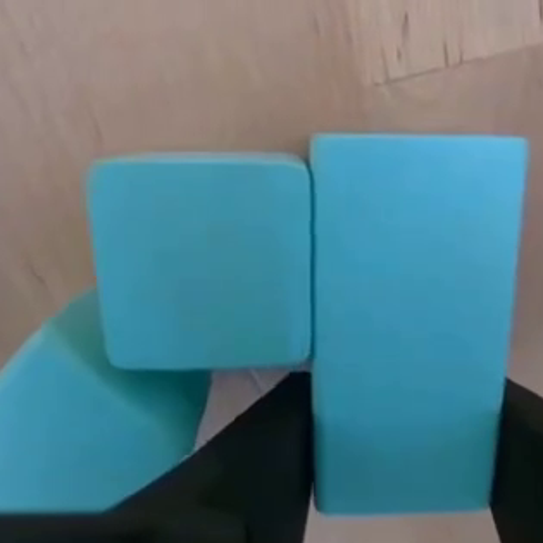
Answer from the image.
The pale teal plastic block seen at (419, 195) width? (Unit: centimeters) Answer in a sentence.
A gripper closing on the pale teal plastic block seen at (419, 195) needs an opening of about 3.0 cm.
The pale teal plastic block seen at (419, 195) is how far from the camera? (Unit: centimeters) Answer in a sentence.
Along the camera's viewing axis, the pale teal plastic block seen at (419, 195) is 7.8 cm out.
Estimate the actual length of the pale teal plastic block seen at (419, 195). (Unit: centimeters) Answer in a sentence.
The longest measurement of the pale teal plastic block seen at (419, 195) is around 5.9 cm.
